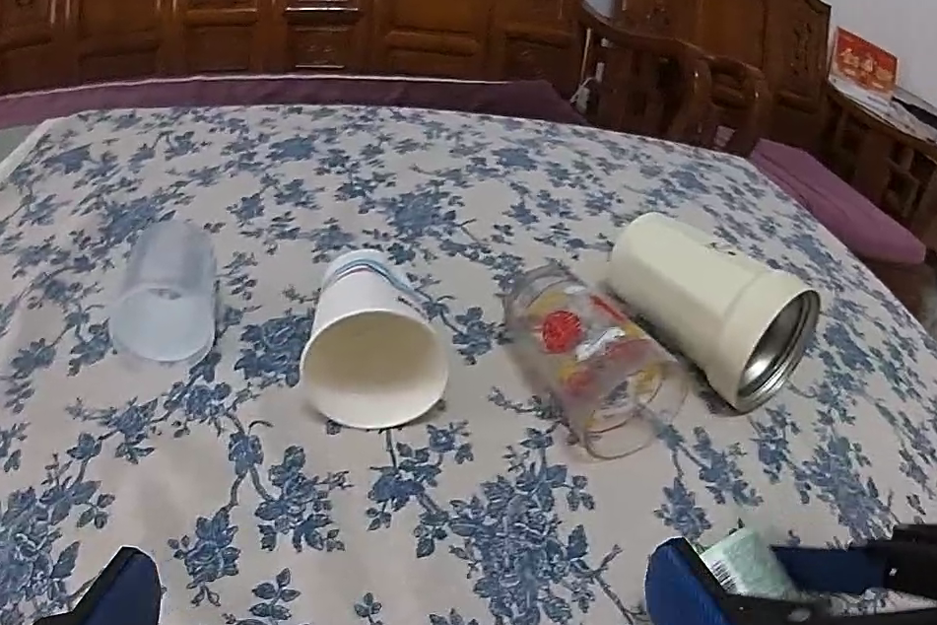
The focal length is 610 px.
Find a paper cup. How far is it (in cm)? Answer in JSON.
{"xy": [375, 364], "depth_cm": 29.3}
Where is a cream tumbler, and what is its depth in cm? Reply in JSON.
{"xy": [742, 319], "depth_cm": 30.8}
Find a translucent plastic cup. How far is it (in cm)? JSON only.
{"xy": [162, 315], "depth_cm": 30.9}
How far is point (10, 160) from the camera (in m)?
0.526
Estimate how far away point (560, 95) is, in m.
1.234
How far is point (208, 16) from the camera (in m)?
1.119
